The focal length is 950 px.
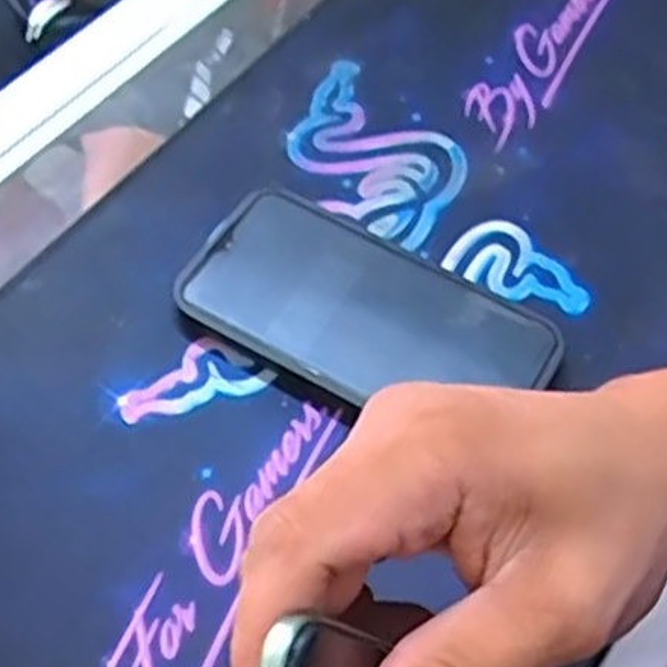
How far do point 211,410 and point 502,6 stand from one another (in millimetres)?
285

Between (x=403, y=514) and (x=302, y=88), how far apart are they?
1.095ft

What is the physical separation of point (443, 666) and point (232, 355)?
0.221m

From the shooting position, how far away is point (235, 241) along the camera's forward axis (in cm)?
42.5

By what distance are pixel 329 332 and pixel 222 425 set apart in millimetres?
60

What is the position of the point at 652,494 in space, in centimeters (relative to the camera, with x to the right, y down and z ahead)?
(7.7, 3.9, 22.5)

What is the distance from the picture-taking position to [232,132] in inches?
18.49

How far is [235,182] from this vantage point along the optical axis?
1.493 feet

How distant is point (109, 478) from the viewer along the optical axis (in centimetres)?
37.4

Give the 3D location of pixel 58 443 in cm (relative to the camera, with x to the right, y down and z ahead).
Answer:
(-11.1, 4.5, 38.1)

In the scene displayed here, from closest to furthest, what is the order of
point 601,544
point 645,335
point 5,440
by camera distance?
point 601,544
point 5,440
point 645,335

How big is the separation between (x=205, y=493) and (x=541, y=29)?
315 millimetres

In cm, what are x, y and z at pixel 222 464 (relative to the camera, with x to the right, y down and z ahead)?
(-4.5, 5.3, 38.0)

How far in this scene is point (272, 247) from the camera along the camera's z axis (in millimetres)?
424

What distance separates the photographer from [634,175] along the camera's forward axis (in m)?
0.469

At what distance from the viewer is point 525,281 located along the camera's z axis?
434 millimetres

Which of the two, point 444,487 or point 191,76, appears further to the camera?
point 191,76

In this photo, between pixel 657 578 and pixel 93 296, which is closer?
pixel 657 578

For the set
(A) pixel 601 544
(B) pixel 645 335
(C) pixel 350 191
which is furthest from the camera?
(C) pixel 350 191

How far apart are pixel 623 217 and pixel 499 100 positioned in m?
0.091

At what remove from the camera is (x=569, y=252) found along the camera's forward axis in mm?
444

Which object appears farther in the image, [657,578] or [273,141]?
[273,141]

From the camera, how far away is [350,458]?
208 mm
